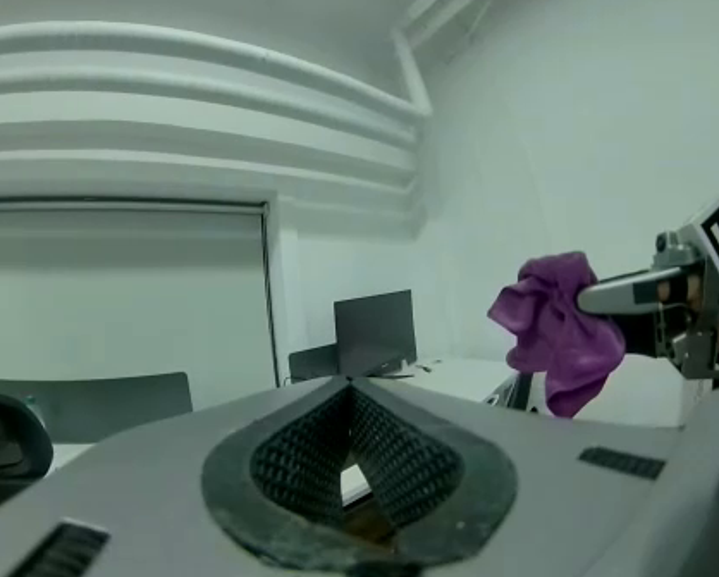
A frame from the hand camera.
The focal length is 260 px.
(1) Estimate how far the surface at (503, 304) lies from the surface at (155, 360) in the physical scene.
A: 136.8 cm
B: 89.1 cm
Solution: A
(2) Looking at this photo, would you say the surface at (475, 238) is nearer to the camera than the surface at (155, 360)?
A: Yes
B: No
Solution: B
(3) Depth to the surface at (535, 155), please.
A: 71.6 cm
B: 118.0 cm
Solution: B
